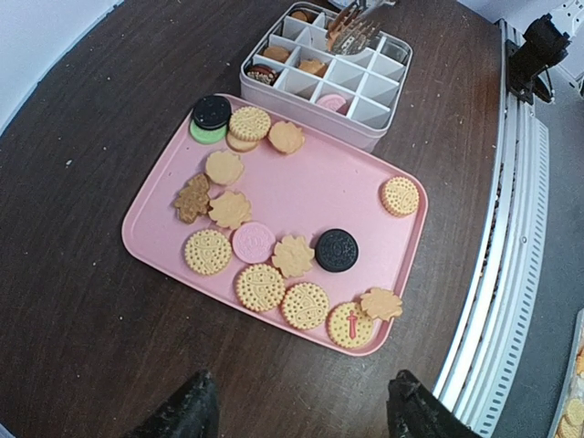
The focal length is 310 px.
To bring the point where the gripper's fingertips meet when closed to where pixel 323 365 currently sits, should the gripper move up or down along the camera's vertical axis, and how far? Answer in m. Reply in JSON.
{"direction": "down", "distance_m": 0.089}

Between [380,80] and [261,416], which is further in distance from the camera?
[380,80]

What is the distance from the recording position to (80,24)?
36.3cm

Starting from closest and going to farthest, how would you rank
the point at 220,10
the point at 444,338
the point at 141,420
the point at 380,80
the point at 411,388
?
the point at 411,388, the point at 141,420, the point at 444,338, the point at 380,80, the point at 220,10

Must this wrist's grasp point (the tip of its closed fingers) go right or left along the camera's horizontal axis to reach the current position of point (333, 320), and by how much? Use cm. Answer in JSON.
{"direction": "right", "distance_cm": 3.3}

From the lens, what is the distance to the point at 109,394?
255 mm

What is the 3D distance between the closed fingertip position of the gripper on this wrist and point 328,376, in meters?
0.23

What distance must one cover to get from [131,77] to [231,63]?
5.70 inches

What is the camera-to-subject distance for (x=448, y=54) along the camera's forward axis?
1.488 feet

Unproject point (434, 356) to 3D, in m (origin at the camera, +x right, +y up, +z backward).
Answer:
(0.157, -0.149, -0.315)

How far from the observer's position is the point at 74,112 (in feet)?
1.08

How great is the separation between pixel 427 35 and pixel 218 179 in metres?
0.47

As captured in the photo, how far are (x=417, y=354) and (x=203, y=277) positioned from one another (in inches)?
9.82

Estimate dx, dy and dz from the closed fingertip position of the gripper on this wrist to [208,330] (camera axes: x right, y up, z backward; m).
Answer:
(-0.094, -0.051, -0.198)

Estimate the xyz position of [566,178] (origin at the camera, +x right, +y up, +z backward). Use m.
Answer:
(0.501, 0.094, -0.424)

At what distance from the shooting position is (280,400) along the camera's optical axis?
282 mm

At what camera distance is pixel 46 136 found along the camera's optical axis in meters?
0.32

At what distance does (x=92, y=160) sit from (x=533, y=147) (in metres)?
0.68

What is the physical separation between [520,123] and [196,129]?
53.6 cm

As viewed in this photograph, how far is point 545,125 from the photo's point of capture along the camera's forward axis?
45.2cm

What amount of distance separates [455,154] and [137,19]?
553 mm

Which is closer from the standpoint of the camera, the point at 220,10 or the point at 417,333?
the point at 417,333

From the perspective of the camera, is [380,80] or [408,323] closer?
[408,323]

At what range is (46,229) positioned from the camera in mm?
287

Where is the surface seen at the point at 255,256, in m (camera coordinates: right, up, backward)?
(-0.046, -0.029, -0.308)

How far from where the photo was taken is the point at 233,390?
0.28 m

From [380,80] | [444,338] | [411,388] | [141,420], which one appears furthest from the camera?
[380,80]
